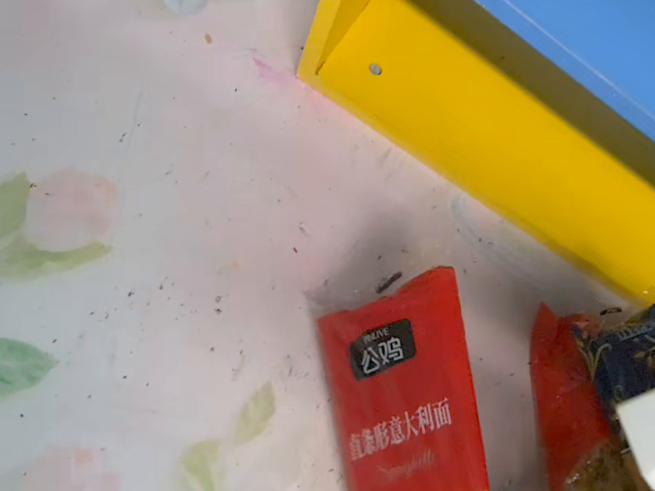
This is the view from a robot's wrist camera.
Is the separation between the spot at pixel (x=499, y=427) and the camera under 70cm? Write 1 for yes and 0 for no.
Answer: 1
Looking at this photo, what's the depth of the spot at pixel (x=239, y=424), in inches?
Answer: Roughly 12.2in from the viewpoint.
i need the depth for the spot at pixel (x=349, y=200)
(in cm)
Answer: 37.3cm or so.
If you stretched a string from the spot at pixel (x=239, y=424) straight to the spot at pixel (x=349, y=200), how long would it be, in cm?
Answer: About 14.2cm, straight-line.
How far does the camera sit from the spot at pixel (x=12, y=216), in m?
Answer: It's about 0.325m away.
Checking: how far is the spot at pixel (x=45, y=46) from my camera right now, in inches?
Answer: Its depth is about 14.3in.
